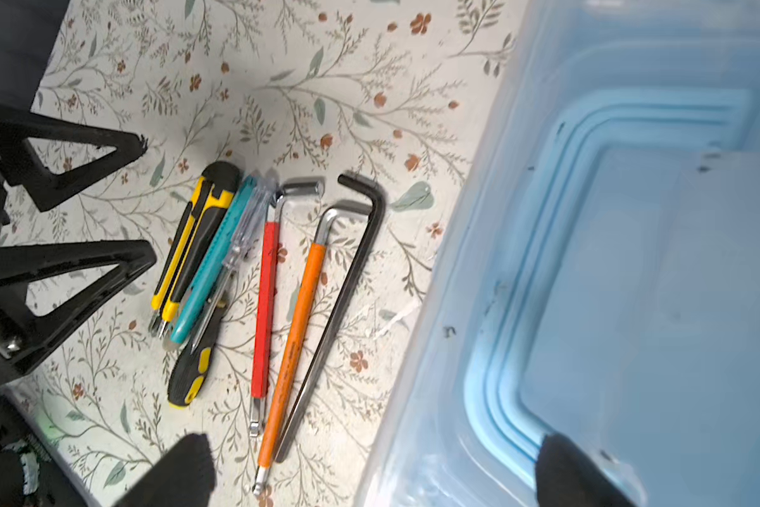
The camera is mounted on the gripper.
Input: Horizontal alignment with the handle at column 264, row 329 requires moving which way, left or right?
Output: left
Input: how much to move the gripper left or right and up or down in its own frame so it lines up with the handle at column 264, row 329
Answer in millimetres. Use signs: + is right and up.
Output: -83, -136
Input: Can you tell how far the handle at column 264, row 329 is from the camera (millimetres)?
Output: 333
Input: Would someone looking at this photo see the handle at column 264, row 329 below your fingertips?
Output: no
